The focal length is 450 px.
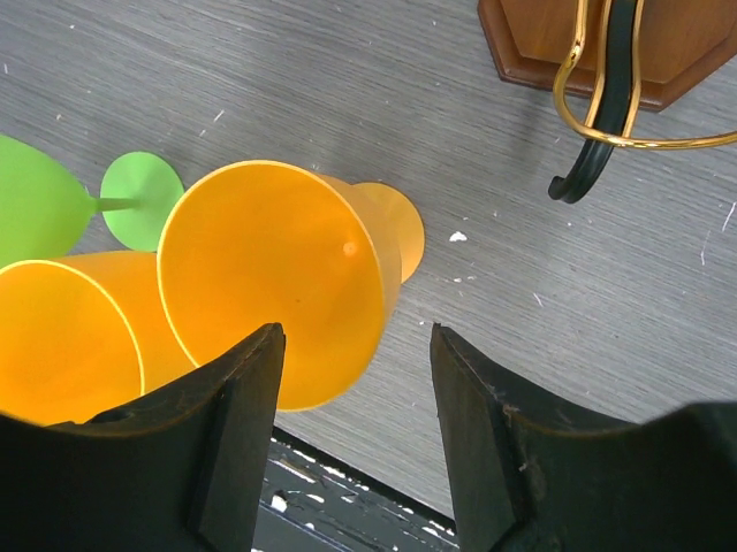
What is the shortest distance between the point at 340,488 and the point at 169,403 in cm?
30.1

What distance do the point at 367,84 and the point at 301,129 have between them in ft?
0.173

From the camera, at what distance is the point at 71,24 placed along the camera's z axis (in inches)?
12.82

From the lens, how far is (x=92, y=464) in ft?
0.158

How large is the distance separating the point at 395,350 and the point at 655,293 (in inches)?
6.59

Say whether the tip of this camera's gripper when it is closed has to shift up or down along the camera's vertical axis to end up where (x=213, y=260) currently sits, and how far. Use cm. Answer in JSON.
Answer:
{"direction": "up", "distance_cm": 2.6}

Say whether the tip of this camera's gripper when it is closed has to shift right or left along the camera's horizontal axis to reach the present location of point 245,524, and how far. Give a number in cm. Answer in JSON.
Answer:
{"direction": "left", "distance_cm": 2.5}

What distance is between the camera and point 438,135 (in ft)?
0.934

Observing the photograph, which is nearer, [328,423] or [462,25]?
[462,25]

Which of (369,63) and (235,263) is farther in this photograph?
(369,63)

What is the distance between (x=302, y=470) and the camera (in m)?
0.355

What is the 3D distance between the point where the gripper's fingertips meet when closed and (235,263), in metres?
0.067

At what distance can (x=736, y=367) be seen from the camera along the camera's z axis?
0.892ft

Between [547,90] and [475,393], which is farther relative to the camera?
[547,90]

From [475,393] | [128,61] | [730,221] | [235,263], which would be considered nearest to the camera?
[475,393]

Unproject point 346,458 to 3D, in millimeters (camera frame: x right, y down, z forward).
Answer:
(-12, 135, 345)

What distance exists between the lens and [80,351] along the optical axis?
23.2 cm

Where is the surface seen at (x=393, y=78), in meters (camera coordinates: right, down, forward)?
(0.020, -0.128, 0.284)

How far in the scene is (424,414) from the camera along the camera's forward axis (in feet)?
1.061

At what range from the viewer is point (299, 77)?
297mm

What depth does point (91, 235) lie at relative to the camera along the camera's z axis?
1.173ft

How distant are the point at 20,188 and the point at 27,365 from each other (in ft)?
0.278

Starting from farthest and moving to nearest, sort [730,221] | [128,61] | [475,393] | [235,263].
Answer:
[128,61] → [730,221] → [235,263] → [475,393]

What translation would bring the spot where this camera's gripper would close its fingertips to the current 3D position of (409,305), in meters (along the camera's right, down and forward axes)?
(0.034, -0.001, 0.161)

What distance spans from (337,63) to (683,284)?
25.4 cm

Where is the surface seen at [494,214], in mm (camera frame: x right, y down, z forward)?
(84, -42, 286)

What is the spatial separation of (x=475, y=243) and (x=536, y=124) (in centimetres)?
8.0
